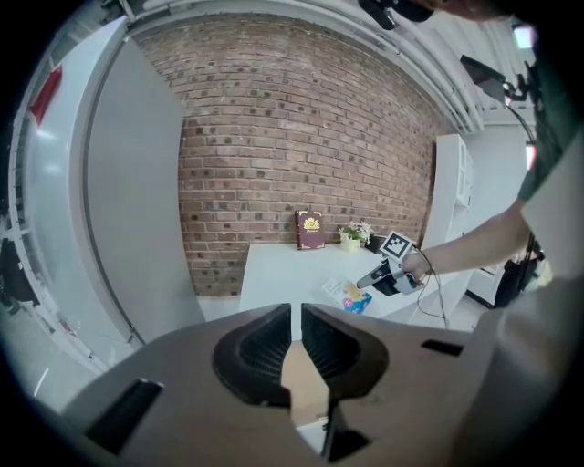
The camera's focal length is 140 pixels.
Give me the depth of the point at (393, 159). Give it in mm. 884
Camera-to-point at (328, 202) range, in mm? 858
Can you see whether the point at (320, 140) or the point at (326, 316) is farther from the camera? point at (320, 140)
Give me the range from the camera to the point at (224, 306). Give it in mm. 878
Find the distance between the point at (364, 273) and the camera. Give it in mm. 579
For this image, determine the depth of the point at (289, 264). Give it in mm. 620
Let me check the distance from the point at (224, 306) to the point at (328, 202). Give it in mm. 1029
